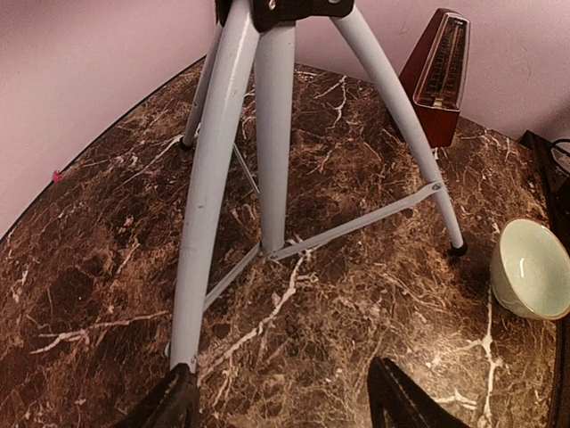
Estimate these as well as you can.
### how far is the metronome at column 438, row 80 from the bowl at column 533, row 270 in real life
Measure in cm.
28 centimetres

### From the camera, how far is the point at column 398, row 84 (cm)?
14 centimetres

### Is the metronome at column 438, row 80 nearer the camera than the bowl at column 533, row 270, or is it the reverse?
the bowl

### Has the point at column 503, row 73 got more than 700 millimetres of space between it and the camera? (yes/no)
no

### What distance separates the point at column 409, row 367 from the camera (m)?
0.24 metres

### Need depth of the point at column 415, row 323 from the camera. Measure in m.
0.27 metres

